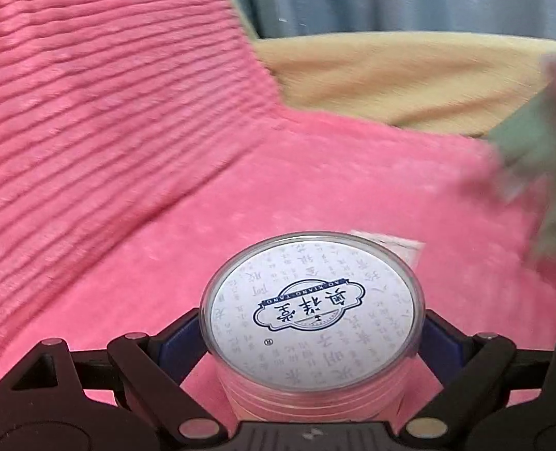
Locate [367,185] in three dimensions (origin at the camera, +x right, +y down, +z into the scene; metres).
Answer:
(0.094, -0.042, 0.396)

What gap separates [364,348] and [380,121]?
19.67 inches

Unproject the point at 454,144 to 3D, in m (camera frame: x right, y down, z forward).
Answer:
(0.225, -0.105, 0.451)

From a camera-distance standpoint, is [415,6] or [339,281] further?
[415,6]

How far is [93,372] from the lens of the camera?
0.084m

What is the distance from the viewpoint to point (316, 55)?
54.2 centimetres

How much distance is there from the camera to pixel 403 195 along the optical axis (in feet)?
1.204

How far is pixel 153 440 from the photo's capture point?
0.057 metres

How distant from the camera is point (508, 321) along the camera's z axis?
216 millimetres

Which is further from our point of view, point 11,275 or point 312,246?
point 11,275

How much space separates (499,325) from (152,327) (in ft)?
0.803

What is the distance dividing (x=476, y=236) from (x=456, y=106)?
0.268 meters

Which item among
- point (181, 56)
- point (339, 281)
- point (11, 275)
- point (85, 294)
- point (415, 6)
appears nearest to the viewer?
point (339, 281)

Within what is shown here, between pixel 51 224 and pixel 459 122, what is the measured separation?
0.514 meters

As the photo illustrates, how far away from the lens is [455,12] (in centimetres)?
52.4

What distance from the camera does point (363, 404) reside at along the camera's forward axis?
10.5 cm

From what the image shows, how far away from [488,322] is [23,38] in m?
0.452

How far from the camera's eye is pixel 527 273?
0.244 metres

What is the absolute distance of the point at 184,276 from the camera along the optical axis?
12.53 inches

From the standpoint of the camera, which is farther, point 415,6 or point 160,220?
point 415,6

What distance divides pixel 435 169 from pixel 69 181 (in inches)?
14.93

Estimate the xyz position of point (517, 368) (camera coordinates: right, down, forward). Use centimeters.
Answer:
(5.7, 3.5, 7.5)

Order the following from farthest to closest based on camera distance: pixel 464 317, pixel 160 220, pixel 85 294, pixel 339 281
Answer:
pixel 160 220 → pixel 85 294 → pixel 464 317 → pixel 339 281
